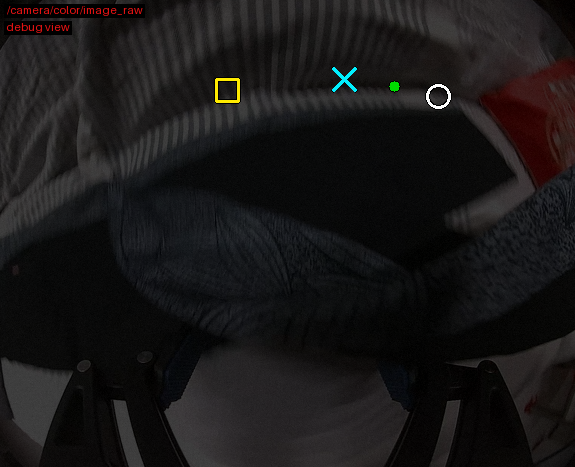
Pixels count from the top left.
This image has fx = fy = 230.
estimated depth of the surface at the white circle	0.253 metres
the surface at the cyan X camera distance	0.229 metres
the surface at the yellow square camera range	0.219 metres
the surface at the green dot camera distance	0.245 metres
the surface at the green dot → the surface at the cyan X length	0.080 metres
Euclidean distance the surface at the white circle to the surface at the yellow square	0.300 metres
